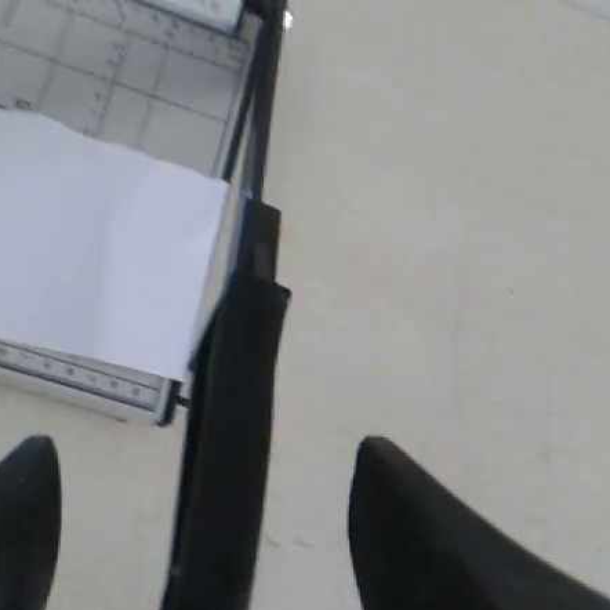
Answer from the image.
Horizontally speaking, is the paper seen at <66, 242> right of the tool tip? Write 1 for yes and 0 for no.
0

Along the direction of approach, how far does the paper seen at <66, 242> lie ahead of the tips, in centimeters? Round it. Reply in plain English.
The paper seen at <66, 242> lies ahead of the gripper tips, along the gripper axis, by 21 cm.

